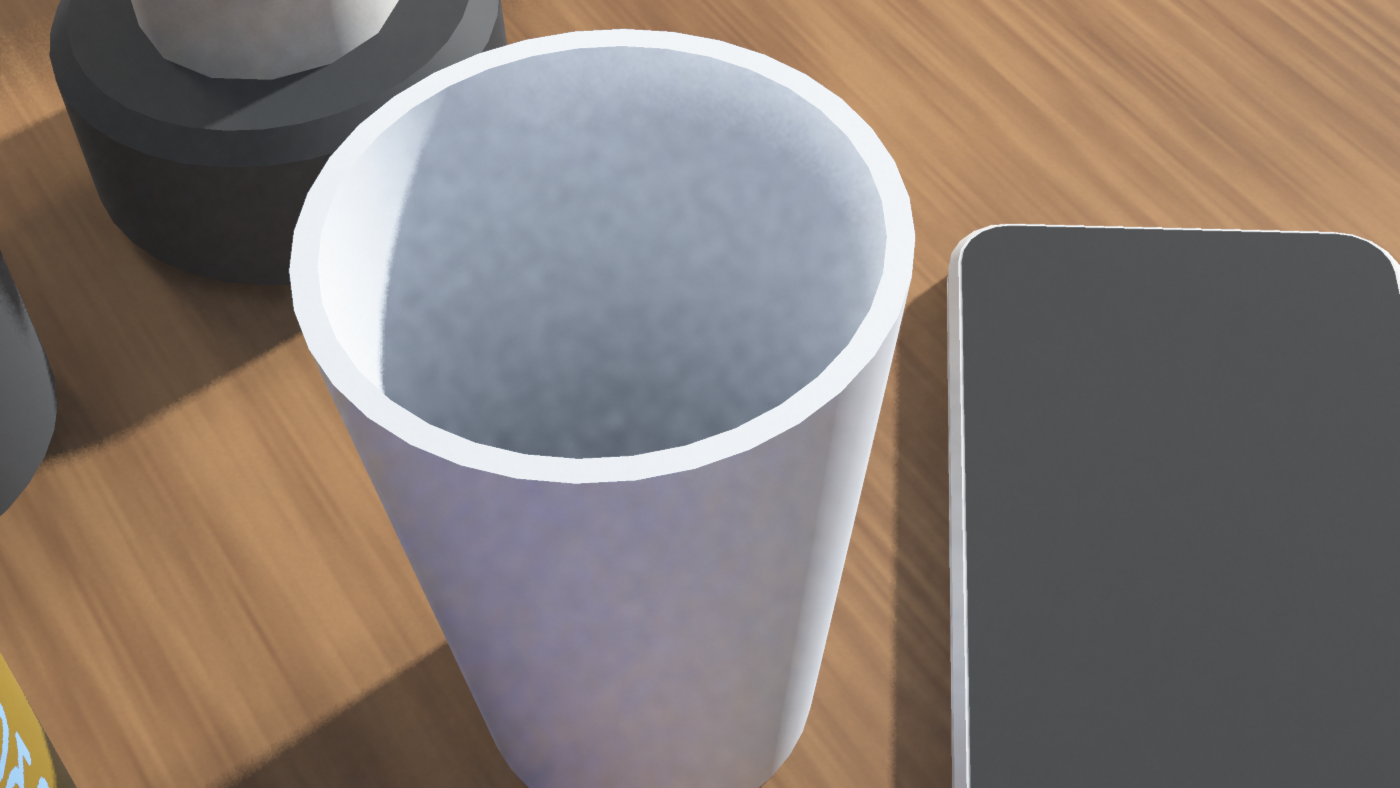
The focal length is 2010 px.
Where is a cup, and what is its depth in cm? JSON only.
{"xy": [616, 328], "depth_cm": 26.6}
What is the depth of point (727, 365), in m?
0.266
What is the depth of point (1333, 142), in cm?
35.1
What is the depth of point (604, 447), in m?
0.281
